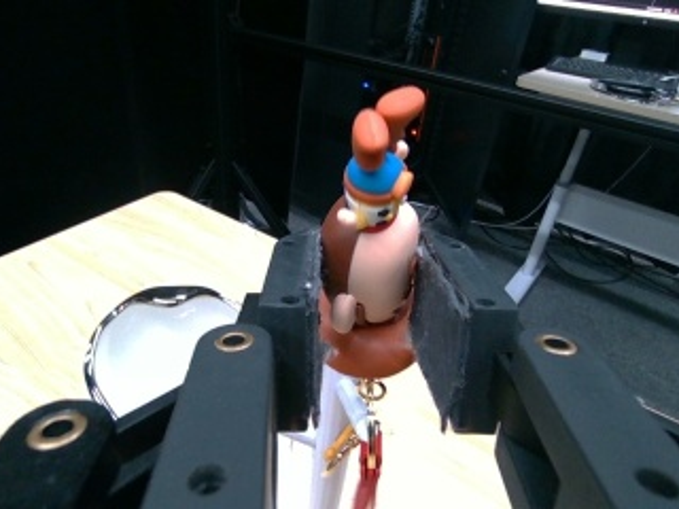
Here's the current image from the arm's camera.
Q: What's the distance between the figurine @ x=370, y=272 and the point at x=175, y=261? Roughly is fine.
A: about 0.5 m
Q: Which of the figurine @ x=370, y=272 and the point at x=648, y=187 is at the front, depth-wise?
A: the figurine @ x=370, y=272
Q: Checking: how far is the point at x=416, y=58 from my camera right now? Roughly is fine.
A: about 1.8 m
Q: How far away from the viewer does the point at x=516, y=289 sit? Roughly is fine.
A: about 1.6 m
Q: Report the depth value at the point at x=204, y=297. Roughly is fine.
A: about 0.3 m
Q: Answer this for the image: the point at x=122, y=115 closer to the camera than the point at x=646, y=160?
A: yes
